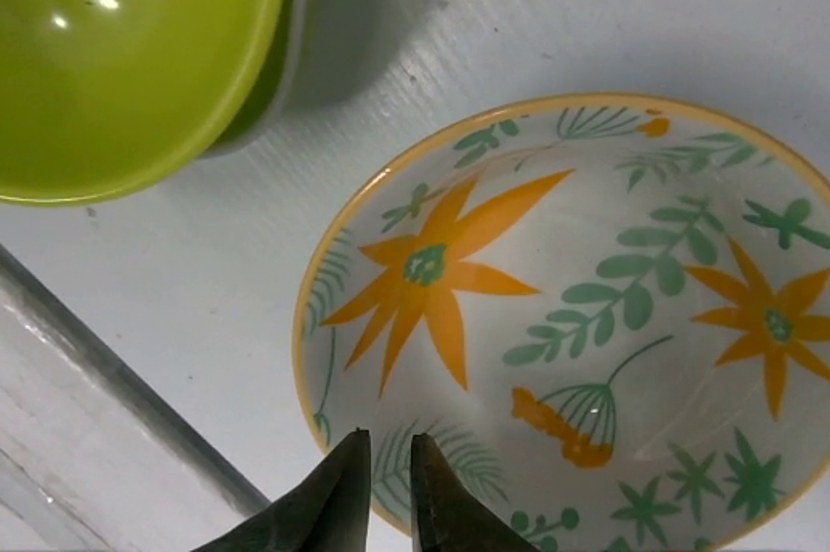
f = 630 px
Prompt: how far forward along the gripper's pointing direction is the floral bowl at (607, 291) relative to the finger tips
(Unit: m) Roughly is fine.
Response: 0.04 m

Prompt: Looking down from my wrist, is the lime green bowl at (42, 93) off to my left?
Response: yes

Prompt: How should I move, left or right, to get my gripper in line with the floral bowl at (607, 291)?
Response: right

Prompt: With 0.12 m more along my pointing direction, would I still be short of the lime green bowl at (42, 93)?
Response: no

